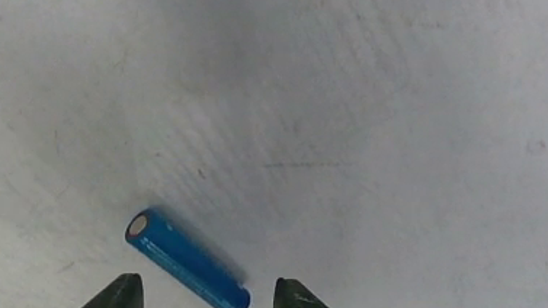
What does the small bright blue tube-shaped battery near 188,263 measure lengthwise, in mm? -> 40 mm or so.
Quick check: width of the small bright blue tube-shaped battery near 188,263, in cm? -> 1.1 cm
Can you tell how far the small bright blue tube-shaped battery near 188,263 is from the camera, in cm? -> 15.2 cm.
